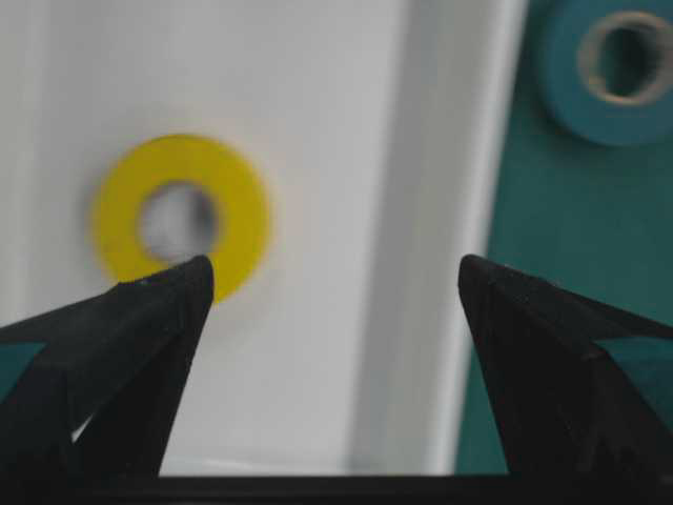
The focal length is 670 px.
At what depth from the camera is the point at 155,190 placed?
0.28 meters

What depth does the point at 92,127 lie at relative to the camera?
30.0 cm

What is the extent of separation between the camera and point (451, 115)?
276 mm

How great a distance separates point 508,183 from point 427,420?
0.358 feet

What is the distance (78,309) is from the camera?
0.395ft

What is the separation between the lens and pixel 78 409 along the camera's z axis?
96 millimetres

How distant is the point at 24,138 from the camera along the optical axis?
298 millimetres

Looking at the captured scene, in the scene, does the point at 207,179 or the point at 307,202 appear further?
the point at 307,202

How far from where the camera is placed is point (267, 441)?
0.31 metres

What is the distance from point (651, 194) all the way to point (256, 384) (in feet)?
0.65

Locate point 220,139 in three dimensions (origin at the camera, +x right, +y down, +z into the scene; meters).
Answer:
(-0.048, -0.048, 0.299)

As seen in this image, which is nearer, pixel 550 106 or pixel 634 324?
pixel 634 324

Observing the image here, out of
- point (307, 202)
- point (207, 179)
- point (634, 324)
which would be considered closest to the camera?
point (634, 324)

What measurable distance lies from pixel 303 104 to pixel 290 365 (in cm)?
11.9

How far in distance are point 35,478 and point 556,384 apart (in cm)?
7.9

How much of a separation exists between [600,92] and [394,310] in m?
0.13

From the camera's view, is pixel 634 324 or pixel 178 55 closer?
pixel 634 324

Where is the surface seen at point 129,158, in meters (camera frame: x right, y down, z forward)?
(-0.082, -0.037, 0.280)

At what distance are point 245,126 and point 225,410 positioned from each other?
13.1 centimetres

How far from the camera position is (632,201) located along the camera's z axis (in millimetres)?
296

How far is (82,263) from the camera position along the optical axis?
0.31 meters

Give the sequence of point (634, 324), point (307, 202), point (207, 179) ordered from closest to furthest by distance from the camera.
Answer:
point (634, 324)
point (207, 179)
point (307, 202)

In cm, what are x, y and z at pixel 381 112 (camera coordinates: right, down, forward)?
(2.4, -5.9, 29.5)
